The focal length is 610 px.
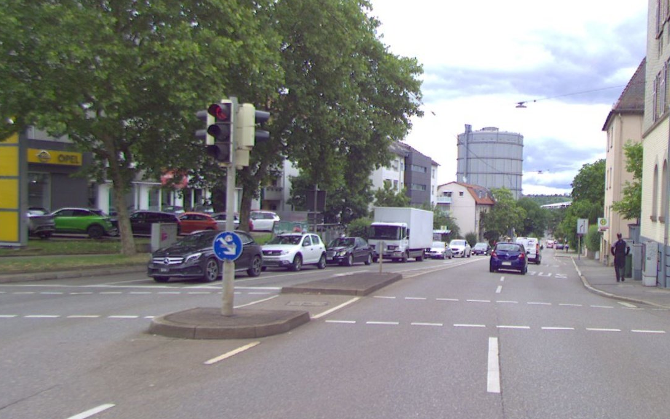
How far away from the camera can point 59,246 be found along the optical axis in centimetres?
2964

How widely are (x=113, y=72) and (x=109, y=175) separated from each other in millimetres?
6184

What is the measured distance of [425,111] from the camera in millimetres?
34400

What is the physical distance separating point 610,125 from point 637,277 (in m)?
26.8

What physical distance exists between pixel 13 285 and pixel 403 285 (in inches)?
424

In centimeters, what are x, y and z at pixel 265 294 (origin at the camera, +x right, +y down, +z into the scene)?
(-148, 183, 1391)

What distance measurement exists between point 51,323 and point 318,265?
56.2 feet

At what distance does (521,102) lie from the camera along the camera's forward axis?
86.4 feet

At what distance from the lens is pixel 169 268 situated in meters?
17.7

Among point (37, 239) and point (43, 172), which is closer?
point (37, 239)

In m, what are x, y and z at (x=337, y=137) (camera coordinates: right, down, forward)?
(0.25, -3.68, 32.95)

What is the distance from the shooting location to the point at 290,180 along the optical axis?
202 feet

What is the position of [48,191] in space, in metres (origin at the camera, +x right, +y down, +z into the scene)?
(-16.36, -0.98, 38.03)

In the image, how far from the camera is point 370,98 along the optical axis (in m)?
34.1

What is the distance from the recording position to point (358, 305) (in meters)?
12.0

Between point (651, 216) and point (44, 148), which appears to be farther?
point (44, 148)

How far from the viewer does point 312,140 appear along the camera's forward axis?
36904 mm

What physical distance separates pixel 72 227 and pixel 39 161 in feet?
21.6

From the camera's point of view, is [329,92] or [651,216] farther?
[329,92]

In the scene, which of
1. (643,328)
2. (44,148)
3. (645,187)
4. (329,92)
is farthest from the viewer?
(44,148)

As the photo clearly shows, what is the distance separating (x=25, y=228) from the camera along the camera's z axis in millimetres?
27392

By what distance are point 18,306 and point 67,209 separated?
2177 cm

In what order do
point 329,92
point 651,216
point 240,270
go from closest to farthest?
point 240,270 → point 651,216 → point 329,92
